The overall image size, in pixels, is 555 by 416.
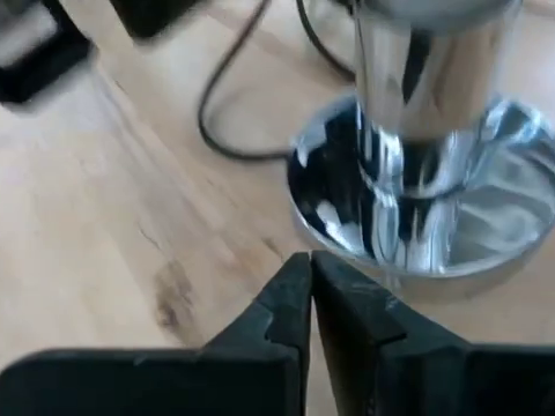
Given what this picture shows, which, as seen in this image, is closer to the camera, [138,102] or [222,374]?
[222,374]

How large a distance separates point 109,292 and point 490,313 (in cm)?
13.9

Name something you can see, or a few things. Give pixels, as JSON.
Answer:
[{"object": "round silvery base disc", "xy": [497, 215]}]

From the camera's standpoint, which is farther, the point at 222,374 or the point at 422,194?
the point at 422,194

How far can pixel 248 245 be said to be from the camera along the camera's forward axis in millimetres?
153

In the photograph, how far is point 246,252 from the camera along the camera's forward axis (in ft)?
0.50

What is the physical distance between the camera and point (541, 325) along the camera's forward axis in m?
0.11

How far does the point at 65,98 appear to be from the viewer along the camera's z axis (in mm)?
253

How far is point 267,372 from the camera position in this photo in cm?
3.5

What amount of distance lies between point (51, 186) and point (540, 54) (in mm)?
263

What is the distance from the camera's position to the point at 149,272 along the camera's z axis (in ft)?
0.51

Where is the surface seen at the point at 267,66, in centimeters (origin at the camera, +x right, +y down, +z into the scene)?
(-0.6, -8.6, 23.0)

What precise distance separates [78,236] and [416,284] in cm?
14.8

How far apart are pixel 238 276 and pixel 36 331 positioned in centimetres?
8.3

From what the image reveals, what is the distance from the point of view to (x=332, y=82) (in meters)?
0.21

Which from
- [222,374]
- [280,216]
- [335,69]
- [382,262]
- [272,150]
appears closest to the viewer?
[222,374]

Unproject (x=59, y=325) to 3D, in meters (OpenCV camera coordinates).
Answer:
(-0.085, 0.046, 0.148)

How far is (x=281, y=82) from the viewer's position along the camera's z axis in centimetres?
21.7
